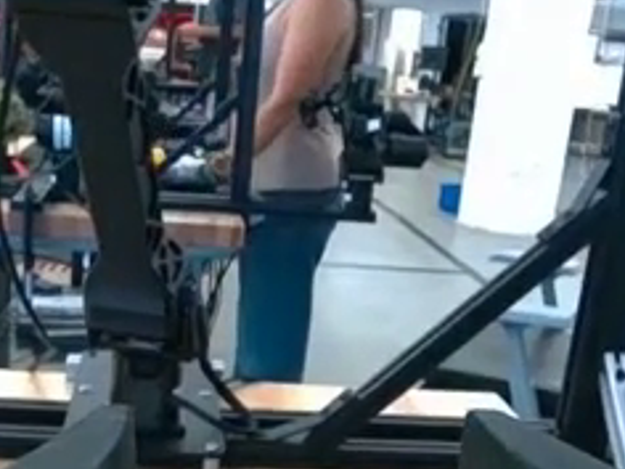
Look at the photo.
[request] what depth is pixel x=546, y=242 at
(in cm)
[reply] About 67.6 cm.
[request] what depth is pixel x=96, y=311 at
(in cm)
[reply] About 62.7 cm.
[request] what depth is pixel x=43, y=409 at
(in cm)
[reply] About 68.8 cm.
[request] what depth is pixel x=120, y=300 at
(in cm)
[reply] About 62.0 cm.
[request] what depth is pixel x=234, y=213 at
(in cm)
[reply] About 170.8 cm.
[request] what depth is pixel x=504, y=88 at
(in cm)
[reply] About 463.9 cm.
